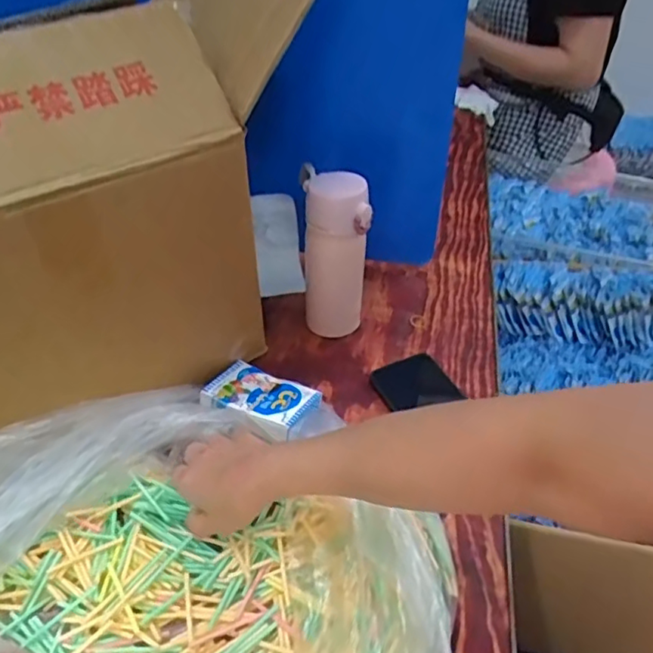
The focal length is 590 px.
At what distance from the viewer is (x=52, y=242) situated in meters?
0.450

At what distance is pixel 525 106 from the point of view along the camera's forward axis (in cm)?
144.8

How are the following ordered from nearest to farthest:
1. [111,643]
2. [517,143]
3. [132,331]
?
1. [111,643]
2. [132,331]
3. [517,143]

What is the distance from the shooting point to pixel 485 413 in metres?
0.352

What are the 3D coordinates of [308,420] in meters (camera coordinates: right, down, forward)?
(-0.018, 0.093, 0.580)

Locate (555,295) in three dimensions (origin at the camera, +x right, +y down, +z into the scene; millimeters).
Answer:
(377, -50, 965)

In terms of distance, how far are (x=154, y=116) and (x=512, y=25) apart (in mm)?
1300

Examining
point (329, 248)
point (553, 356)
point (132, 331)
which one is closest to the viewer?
point (132, 331)

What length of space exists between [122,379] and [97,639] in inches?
8.48

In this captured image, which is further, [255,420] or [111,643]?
[255,420]

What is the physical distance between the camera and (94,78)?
1.528 feet

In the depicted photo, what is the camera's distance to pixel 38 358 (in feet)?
1.575

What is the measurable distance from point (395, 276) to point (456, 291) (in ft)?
0.282

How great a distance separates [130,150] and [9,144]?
85 millimetres

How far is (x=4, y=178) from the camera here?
411 millimetres

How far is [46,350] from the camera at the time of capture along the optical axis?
1.579 feet

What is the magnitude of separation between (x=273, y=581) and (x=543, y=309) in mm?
690

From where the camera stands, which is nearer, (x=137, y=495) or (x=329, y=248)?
(x=137, y=495)

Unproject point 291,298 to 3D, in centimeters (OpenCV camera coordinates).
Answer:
(-4.6, -3.7, 77.2)

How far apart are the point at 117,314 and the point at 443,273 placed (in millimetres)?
473

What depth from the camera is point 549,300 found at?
965 millimetres

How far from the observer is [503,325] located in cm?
102.6

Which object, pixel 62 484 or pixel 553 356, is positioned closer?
pixel 62 484
